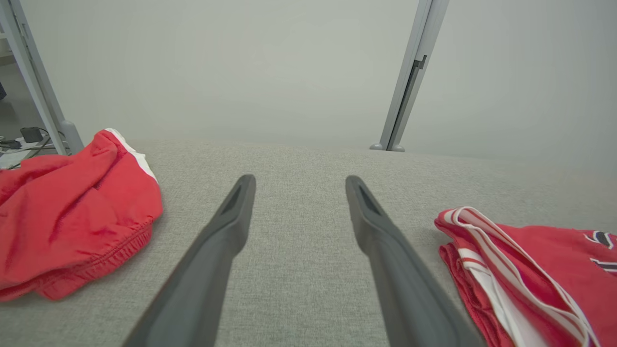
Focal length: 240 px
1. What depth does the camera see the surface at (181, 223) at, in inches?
It's about 9.7 in away.
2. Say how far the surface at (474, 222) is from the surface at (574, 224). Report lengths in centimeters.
Estimated: 21.1 cm.
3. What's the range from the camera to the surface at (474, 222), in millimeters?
Roughly 209 mm.
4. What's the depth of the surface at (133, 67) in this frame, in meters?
Its depth is about 0.606 m.
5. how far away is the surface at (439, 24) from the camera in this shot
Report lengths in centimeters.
55.5 cm.
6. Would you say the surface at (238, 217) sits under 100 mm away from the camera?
Yes.
